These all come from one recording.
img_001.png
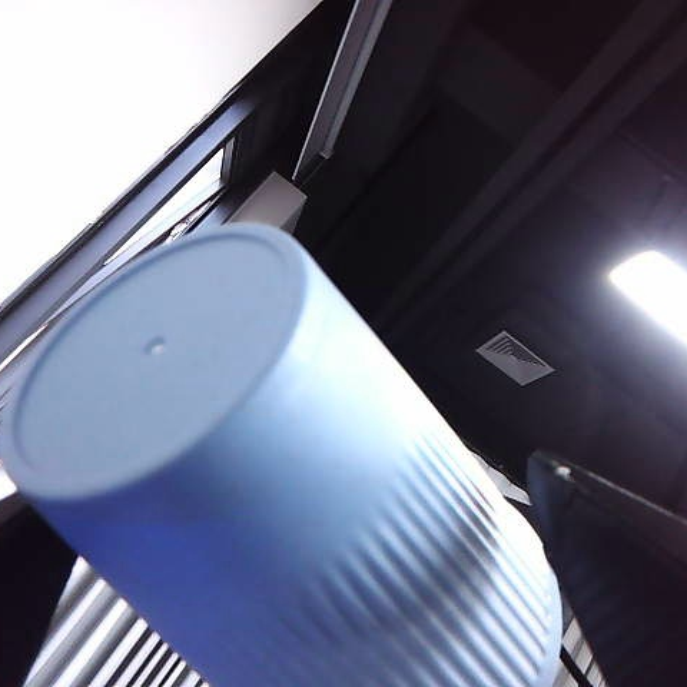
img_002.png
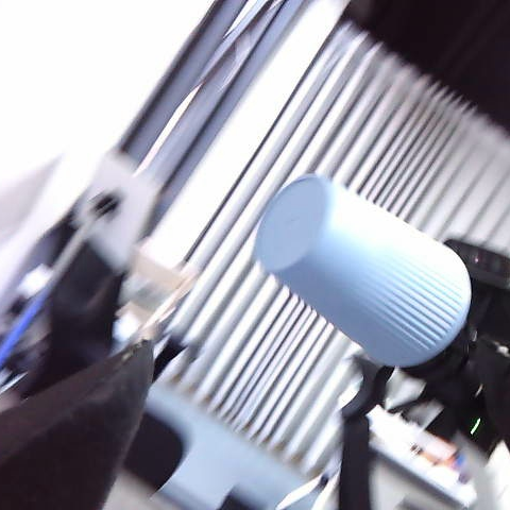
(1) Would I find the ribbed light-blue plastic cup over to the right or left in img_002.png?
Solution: right
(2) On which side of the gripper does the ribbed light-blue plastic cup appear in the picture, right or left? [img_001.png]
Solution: left
